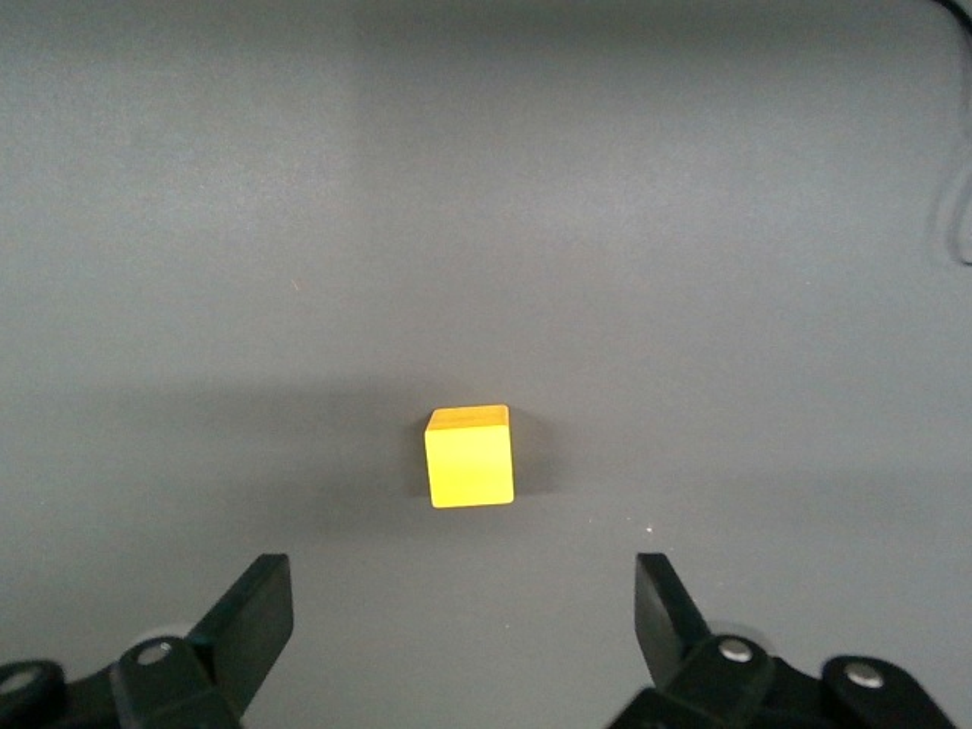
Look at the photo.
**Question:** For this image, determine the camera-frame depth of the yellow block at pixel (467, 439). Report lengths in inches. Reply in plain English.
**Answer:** In camera coordinates, the yellow block at pixel (467, 439) has a depth of 13.8 in.

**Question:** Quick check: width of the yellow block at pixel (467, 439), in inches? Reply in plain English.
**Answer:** To fit around the yellow block at pixel (467, 439), the fingers should spread 2.0 in.

